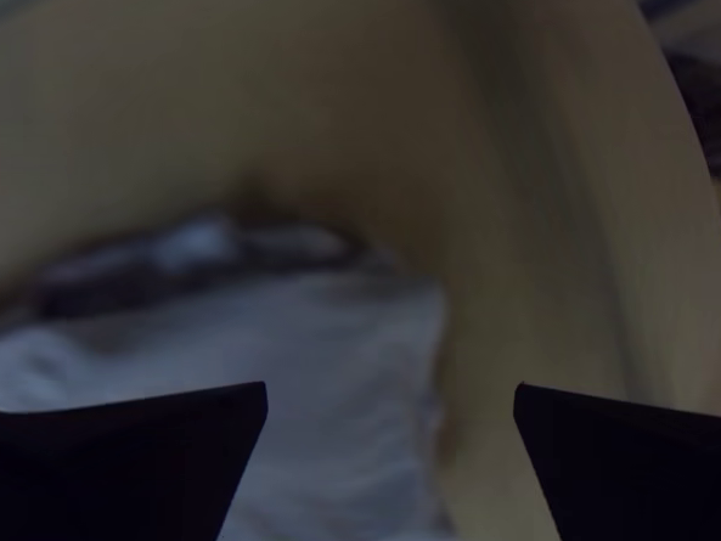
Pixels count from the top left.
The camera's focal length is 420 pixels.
[request] Given the point at x=406, y=247 and the point at x=253, y=283, return the one farther from the camera. Use a full sentence.
[reply] Between the point at x=406, y=247 and the point at x=253, y=283, the one lying at greater depth is the point at x=406, y=247.
[request] For this image, determine the depth of the point at x=208, y=370. [metres] Use a full sentence.
[reply] The depth of the point at x=208, y=370 is 0.210 meters.
[request] So how far away from us is the t-shirt seen at x=319, y=390 in this picture? [metres] Use a full sentence.
[reply] The camera sees the t-shirt seen at x=319, y=390 at a depth of 0.228 meters.
